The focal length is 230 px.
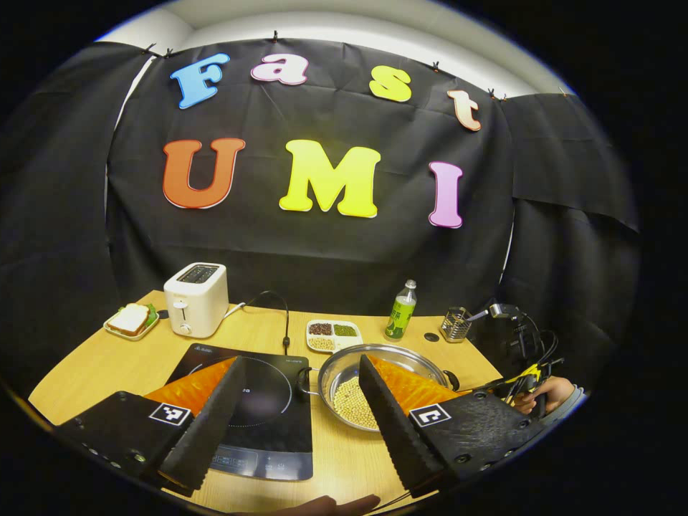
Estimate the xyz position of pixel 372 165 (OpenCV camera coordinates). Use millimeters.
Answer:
(113, -379, 773)

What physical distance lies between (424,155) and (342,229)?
1.565 ft

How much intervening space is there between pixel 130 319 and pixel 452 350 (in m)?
0.88

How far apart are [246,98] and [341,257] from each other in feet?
2.55

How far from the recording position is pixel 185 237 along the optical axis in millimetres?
655

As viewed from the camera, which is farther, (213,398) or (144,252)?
(144,252)

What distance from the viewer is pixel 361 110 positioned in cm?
70.9

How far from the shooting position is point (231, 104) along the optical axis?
58.1 centimetres

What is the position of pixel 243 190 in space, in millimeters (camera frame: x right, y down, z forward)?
(-331, -260, 687)

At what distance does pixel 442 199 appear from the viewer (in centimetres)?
81.7

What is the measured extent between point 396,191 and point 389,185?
3.5cm

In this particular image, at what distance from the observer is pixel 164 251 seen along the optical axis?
2.088 feet

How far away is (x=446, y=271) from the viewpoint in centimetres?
89.7

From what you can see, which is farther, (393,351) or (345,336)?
(345,336)

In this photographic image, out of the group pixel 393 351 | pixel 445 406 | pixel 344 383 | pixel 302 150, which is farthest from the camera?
pixel 302 150

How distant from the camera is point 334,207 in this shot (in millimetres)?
783

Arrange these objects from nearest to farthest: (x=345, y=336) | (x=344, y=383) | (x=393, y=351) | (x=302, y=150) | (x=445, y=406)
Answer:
(x=445, y=406) → (x=344, y=383) → (x=393, y=351) → (x=345, y=336) → (x=302, y=150)

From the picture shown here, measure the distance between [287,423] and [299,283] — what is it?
580 mm

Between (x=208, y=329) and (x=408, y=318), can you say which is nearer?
(x=208, y=329)

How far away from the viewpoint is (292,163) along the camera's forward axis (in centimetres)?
71.5

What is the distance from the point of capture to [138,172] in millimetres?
529

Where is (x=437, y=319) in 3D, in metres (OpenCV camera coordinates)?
(0.344, 0.248, 0.754)

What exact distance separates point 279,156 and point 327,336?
668 millimetres
